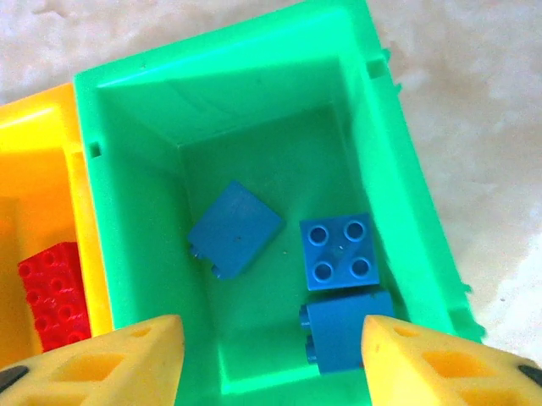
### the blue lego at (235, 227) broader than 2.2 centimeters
yes

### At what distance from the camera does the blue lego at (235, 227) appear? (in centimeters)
16.4 centimeters

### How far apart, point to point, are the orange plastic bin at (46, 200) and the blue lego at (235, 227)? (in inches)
5.6 inches

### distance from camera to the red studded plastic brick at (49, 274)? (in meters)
0.191 meters

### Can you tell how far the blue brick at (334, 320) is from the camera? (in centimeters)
15.3 centimeters

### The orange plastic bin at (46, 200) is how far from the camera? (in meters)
0.217 meters

